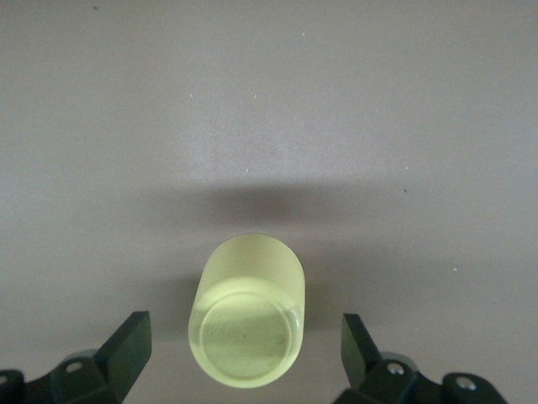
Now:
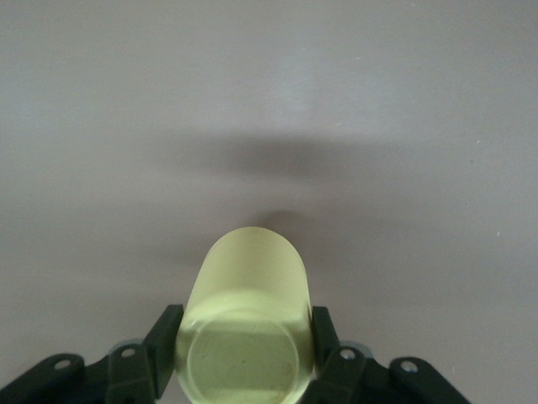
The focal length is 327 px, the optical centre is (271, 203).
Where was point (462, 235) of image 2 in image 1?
[414, 276]
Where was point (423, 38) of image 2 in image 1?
[322, 68]
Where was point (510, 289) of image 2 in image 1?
[484, 332]
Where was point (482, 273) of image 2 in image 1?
[447, 318]
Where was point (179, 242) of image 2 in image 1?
[83, 335]
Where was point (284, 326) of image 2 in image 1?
moved
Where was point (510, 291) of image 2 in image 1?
[485, 335]
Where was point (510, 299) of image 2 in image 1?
[487, 344]
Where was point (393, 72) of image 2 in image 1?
[298, 107]
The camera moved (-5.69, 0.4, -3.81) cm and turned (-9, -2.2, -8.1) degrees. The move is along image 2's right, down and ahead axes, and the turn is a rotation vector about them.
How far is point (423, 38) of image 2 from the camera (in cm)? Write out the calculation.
In image 1: (322, 68)
Lens distortion: small
With the camera's turn undone = (322, 68) rotated by (9, 2.2, 8.1) degrees = (364, 12)
Shift in x = 364 - 423 = -59 px
Pixels from centre = 364 - 271 = 93 px
Depth = (focal length * move right - pixels from centre * move ahead) / shift = (327 * (-5.69) - 93 * (-3.81)) / (-59) = (-1860.63 - (-354.33)) / (-59) = -1506.3 / (-59) = 25.5 cm
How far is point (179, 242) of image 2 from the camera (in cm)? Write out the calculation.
In image 1: (83, 335)
Lens distortion: small
With the camera's turn undone = (83, 335) rotated by (9, 2.2, 8.1) degrees = (95, 252)
Shift in x = 95 - 179 = -84 px
Pixels from centre = 95 - 271 = -176 px
Depth = (focal length * move right - pixels from centre * move ahead) / shift = (327 * (-5.69) - (-176) * (-3.81)) / (-84) = (-1860.63 - 670.56) / (-84) = -2531.19 / (-84) = 30.1 cm
